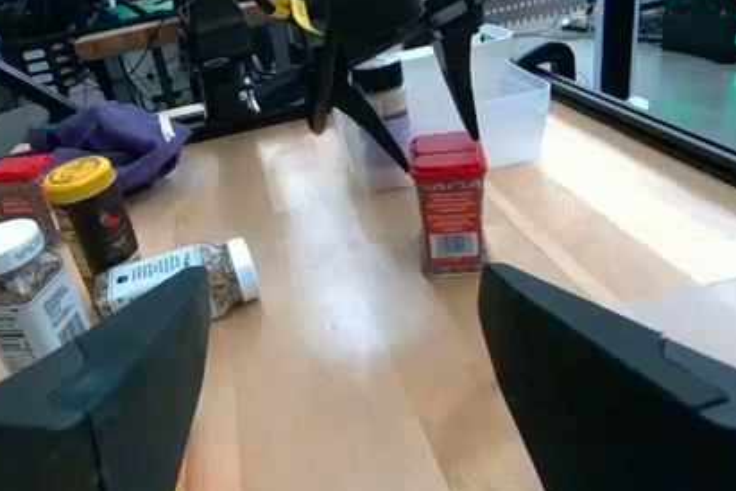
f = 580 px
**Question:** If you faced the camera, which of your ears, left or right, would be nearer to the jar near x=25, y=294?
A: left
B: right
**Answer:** B

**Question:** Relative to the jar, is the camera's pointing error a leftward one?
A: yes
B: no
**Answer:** B

